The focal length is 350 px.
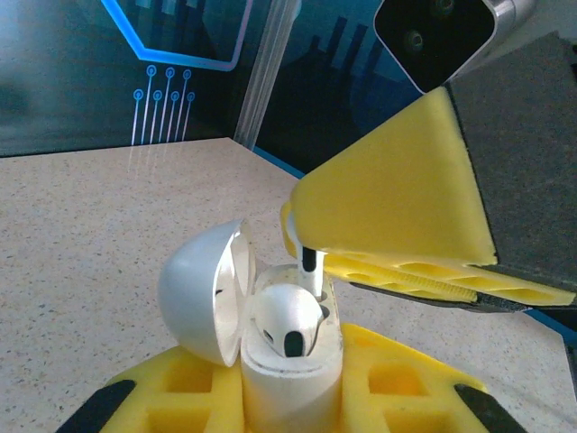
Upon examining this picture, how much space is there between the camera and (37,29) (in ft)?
1.33

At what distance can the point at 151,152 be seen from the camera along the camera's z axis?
0.59 m

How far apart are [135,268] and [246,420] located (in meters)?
0.32

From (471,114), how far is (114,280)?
1.124 feet

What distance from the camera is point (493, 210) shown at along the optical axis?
0.203ft

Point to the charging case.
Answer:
(293, 383)

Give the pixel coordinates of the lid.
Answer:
[194,293]

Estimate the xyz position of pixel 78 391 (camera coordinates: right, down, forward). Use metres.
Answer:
(-0.144, 0.121, 0.239)

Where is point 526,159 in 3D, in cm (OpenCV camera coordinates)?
(4.4, -1.1, 6.5)

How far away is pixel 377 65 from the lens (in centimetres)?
63.8

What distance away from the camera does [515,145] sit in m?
0.07

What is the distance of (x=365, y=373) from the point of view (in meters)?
0.07

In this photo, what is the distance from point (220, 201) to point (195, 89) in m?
0.25

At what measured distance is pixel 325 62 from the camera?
68.8cm

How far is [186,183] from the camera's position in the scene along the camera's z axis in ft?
1.77

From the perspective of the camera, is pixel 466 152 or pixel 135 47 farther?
pixel 135 47

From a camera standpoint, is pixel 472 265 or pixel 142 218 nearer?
pixel 472 265

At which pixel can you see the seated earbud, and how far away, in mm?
(288, 327), 65 mm

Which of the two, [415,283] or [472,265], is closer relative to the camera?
[472,265]

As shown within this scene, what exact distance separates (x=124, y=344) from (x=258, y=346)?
0.853 feet
